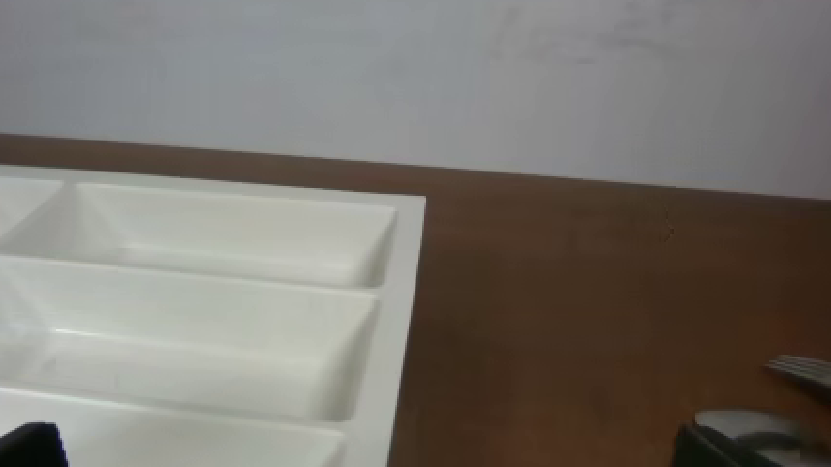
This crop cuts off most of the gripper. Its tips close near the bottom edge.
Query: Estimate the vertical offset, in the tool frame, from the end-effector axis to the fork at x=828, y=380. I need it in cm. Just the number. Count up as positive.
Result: -15.6
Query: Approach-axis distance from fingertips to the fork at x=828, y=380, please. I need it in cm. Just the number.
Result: 21.4
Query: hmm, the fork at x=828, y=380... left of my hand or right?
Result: right
